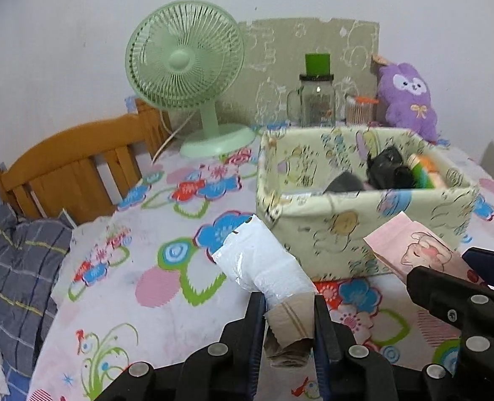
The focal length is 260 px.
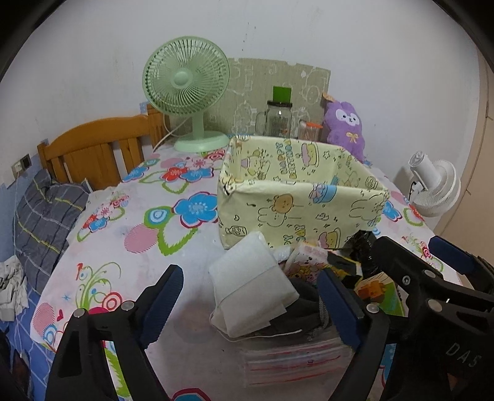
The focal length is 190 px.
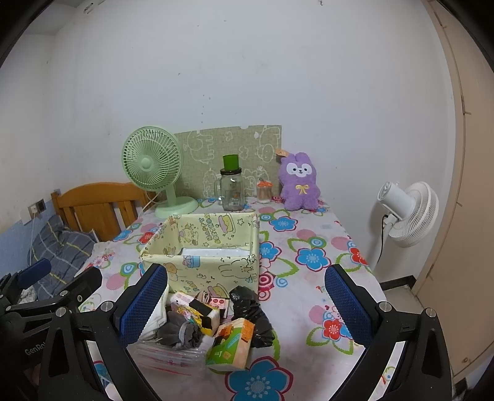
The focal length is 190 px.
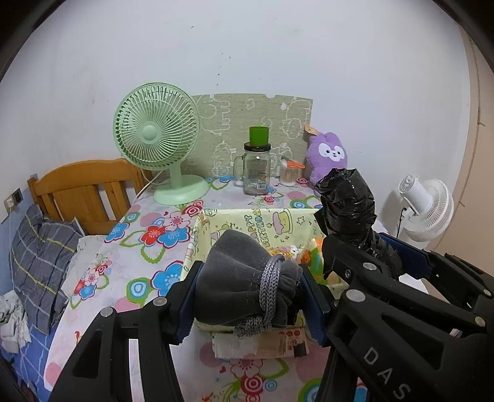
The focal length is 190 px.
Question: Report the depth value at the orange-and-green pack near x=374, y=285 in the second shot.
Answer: About 0.154 meters from the camera.

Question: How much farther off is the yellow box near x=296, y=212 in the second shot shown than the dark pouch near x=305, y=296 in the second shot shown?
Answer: The yellow box near x=296, y=212 in the second shot shown is farther by 0.035 meters.

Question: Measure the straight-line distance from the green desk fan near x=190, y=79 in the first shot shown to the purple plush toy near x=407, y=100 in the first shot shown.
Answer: It comes to 0.455 meters.

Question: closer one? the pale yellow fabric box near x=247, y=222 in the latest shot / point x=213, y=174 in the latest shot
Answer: That would be the pale yellow fabric box near x=247, y=222 in the latest shot.

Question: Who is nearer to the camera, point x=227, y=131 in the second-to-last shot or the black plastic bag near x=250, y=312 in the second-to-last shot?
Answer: the black plastic bag near x=250, y=312 in the second-to-last shot

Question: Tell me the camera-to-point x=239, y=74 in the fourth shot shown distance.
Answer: Somewhere near 0.461 meters.

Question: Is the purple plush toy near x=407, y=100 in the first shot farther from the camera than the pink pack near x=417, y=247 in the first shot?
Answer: yes

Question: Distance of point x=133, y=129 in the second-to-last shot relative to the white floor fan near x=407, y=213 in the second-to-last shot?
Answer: Roughly 1.193 meters.

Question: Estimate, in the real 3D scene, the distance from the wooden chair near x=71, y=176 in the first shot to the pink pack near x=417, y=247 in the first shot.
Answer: I get 0.950 meters.

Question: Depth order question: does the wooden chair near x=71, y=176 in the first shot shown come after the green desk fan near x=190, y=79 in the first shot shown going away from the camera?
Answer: yes

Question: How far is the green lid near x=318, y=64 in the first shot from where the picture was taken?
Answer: About 0.459 meters.

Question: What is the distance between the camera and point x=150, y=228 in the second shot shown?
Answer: It's 0.256 meters away.

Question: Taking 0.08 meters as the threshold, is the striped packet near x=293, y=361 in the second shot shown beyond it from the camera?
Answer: yes

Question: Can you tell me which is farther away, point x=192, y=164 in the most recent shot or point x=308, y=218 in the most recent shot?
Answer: Point x=192, y=164 in the most recent shot sits farther back.

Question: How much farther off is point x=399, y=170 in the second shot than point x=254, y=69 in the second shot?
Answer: Looks like 0.191 meters.

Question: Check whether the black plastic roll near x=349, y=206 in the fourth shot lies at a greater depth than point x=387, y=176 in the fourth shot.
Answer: no

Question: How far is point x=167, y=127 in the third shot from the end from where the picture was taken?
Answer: The camera is 0.586 meters from point x=167, y=127 in the third shot from the end.

